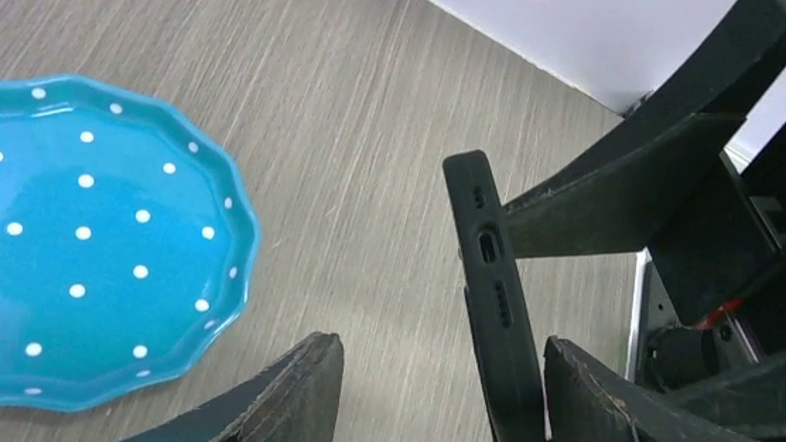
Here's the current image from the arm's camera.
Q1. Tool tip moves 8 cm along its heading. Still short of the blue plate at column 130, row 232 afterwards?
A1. yes

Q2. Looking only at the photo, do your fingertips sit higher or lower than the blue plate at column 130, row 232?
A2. lower

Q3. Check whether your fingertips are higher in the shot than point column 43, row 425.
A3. yes

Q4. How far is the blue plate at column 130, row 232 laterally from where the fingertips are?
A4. 192 mm left

